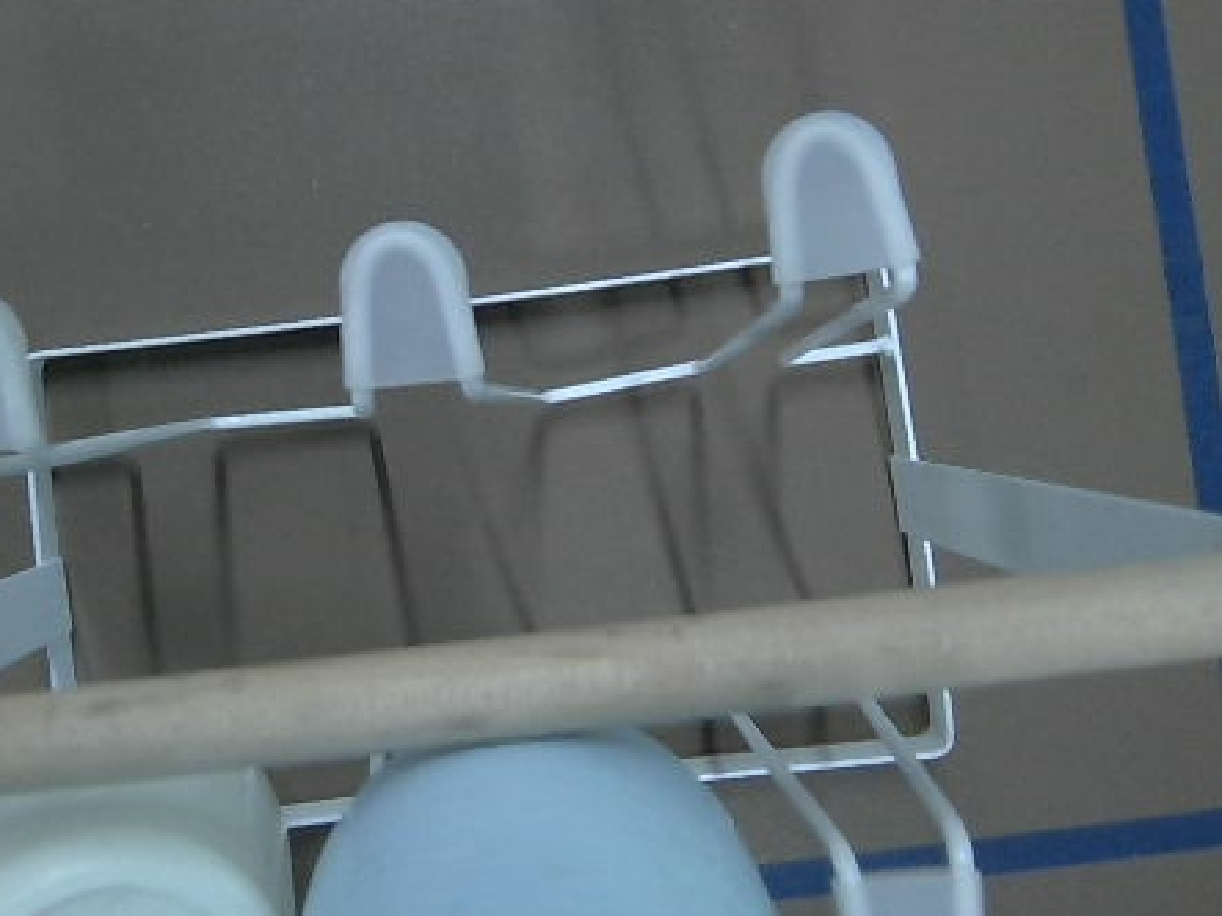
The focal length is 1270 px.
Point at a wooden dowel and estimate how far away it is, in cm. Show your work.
Pixel: (1002, 630)
Edge pixels: (459, 644), (470, 739)
Span in pixels = √((470 − 459)² + (739 − 644)²) = 96 px
True span ≈ 1.2 cm
Depth = focal length × true span ÷ span in pixels = 1270 × 1.2 ÷ 96 = 15.9 cm
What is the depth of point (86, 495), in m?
0.346
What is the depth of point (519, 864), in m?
0.140
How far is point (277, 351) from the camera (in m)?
0.342
